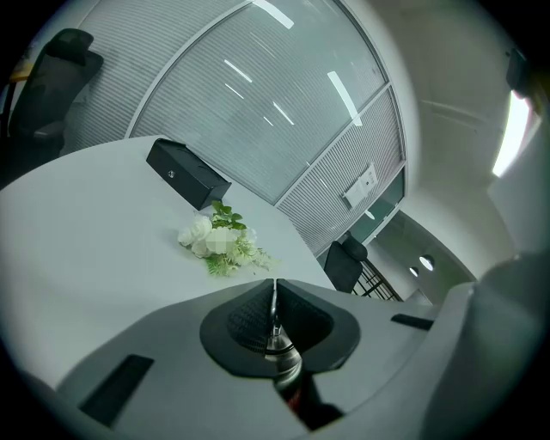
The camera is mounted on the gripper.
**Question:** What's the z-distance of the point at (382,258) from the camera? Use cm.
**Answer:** 240.0

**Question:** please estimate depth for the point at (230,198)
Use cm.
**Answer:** 53.8

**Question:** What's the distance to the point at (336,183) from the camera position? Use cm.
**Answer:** 112.8

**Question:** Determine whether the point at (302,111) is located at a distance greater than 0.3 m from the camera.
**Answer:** yes

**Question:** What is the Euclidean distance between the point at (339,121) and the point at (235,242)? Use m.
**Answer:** 1.115

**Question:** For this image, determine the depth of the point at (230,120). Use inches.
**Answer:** 24.1

